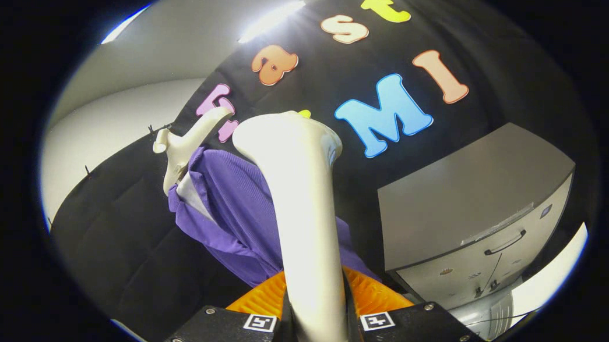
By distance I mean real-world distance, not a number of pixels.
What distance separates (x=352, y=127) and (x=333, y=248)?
77.6cm

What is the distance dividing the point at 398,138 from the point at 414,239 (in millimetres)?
573

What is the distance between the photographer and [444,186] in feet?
1.224

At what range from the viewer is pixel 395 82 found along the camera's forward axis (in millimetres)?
662

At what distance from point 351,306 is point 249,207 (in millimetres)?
311

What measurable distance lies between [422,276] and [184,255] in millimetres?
1019

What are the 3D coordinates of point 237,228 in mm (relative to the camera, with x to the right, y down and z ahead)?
(-146, 138, 375)

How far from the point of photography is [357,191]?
899 millimetres

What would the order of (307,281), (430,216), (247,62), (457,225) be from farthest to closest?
(247,62), (430,216), (457,225), (307,281)

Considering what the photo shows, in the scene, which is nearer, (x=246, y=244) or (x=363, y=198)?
(x=246, y=244)

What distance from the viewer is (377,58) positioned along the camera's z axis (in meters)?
0.643

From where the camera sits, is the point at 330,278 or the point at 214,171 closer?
the point at 330,278

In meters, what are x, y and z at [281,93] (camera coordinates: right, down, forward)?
(-0.114, -0.422, 0.831)

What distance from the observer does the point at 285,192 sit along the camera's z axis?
11.2cm

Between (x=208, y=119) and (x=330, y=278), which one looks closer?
(x=330, y=278)

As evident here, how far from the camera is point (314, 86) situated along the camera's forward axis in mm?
779

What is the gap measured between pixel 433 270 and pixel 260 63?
1.110m

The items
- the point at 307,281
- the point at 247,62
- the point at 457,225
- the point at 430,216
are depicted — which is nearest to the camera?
the point at 307,281

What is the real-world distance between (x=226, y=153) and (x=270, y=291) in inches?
12.32

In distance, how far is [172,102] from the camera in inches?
71.12

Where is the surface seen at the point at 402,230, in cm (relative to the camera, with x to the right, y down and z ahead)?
(21.8, 14.8, 36.4)

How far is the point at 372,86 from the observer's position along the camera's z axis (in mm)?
705

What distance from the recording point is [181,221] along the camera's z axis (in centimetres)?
39.2
